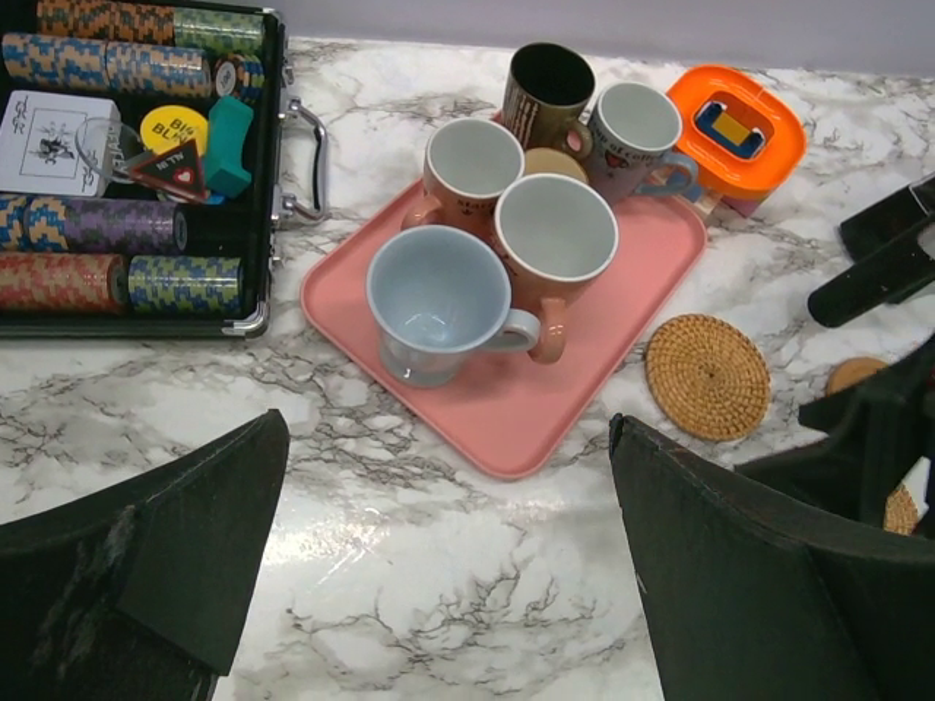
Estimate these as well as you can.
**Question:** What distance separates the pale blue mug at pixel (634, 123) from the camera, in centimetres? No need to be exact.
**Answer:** 45 centimetres

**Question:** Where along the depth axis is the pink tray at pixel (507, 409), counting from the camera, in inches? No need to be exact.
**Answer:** 17 inches

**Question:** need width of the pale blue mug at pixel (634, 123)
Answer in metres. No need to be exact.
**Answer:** 0.07 metres

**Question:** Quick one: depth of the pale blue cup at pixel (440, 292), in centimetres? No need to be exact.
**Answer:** 39 centimetres

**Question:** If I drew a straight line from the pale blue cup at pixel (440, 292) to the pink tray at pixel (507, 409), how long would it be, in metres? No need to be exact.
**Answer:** 0.10 metres

